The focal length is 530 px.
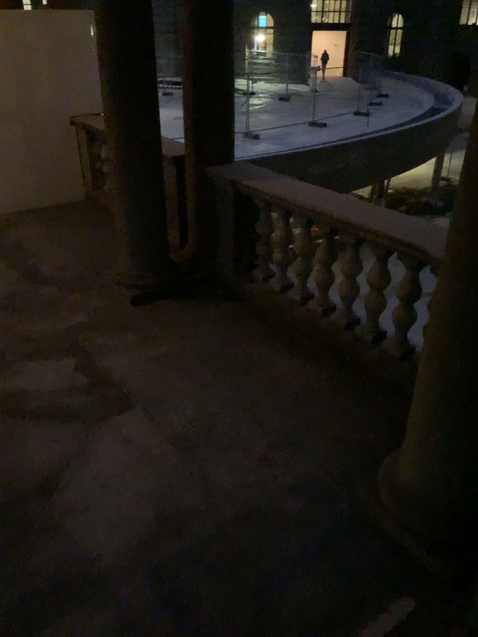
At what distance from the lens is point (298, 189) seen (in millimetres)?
3635

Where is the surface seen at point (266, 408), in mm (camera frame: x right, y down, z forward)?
(169, 576, 3148)

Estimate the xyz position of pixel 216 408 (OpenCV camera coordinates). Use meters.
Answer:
(-0.13, 0.58, 3.15)

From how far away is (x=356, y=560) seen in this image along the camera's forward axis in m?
2.24

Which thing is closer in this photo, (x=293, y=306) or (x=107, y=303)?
(x=293, y=306)

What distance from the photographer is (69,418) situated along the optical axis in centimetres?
304

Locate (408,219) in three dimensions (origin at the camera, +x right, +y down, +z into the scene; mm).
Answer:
(975, -530, 3021)

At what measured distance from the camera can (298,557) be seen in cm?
225

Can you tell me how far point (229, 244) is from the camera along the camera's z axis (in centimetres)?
434

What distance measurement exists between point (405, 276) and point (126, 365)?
6.14ft

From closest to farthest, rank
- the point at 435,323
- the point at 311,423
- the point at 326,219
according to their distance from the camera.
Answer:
1. the point at 435,323
2. the point at 311,423
3. the point at 326,219

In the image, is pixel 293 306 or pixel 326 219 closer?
pixel 326 219

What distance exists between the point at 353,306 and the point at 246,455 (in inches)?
50.5

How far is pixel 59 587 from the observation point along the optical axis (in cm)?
213

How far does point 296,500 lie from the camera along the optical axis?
2521 mm

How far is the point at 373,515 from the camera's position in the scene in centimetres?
241

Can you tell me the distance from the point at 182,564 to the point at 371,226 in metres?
2.01

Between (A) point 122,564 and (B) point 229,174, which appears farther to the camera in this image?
(B) point 229,174

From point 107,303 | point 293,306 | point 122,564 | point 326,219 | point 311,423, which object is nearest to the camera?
point 122,564

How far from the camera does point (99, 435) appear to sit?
2920 millimetres

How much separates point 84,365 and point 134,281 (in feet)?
3.47

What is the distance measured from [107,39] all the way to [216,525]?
10.1ft

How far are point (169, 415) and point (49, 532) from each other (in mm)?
928
